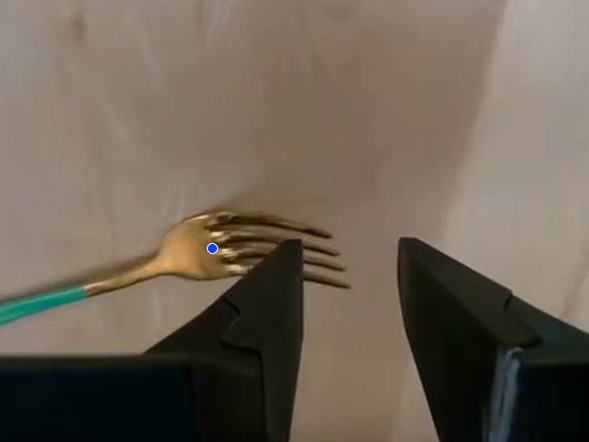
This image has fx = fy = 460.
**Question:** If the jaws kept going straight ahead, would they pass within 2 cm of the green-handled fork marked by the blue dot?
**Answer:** No.

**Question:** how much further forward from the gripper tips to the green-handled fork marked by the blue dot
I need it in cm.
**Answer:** 2.2

